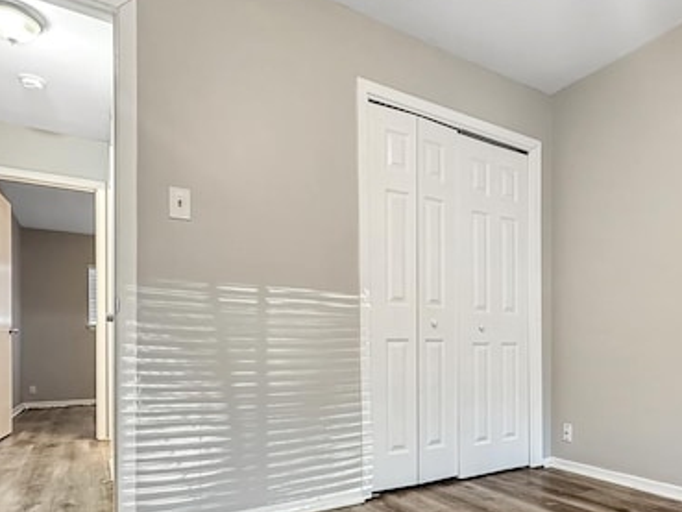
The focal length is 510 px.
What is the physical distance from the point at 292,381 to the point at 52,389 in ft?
20.6

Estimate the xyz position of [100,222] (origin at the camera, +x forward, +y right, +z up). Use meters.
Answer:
(4.66, -1.93, 0.22)

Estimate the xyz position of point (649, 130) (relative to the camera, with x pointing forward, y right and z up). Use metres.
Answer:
(2.72, 1.74, 0.70)

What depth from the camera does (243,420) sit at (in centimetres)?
223

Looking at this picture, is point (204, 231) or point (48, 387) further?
point (48, 387)

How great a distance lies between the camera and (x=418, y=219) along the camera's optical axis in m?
2.88

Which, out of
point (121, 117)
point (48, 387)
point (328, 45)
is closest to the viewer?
point (121, 117)

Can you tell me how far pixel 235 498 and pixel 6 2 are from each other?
2.66 metres

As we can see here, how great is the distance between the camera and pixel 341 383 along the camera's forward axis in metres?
2.47

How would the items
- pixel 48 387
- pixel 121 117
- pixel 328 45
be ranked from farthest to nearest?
pixel 48 387 → pixel 328 45 → pixel 121 117

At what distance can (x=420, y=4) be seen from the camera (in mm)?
2728

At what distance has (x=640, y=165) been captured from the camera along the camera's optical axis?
275cm

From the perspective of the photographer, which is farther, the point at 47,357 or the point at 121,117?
the point at 47,357

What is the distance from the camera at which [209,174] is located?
2.37 metres

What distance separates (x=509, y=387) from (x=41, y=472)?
305cm

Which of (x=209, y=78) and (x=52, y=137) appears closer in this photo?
(x=209, y=78)

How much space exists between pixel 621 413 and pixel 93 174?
4.49m

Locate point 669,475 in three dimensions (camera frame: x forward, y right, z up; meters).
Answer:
(2.32, 1.75, -1.16)

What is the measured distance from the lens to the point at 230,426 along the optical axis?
221 cm

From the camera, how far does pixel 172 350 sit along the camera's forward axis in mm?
2158

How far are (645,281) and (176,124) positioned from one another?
2478 millimetres

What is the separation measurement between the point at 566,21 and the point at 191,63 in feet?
6.24

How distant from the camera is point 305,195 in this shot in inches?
100
